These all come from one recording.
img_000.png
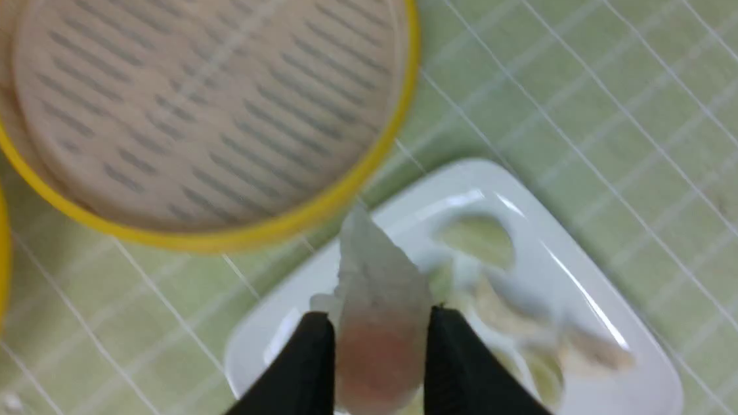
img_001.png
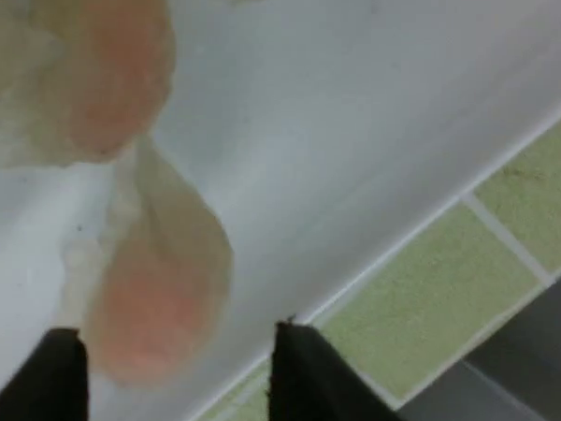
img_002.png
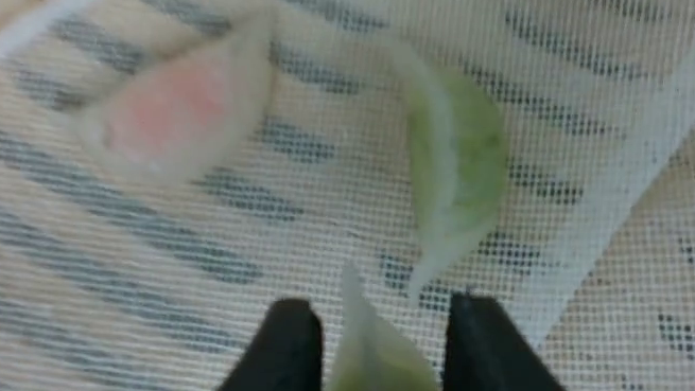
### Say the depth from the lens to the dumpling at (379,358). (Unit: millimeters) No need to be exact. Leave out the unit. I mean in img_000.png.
124

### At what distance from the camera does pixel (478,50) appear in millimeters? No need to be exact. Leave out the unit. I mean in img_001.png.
164

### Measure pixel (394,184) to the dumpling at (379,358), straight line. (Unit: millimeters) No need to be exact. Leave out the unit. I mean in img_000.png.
298

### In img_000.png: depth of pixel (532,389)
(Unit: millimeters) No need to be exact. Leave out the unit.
397

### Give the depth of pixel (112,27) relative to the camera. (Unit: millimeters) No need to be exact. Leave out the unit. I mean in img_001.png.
125

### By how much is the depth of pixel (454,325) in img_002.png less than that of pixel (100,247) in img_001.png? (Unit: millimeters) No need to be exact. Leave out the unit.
45

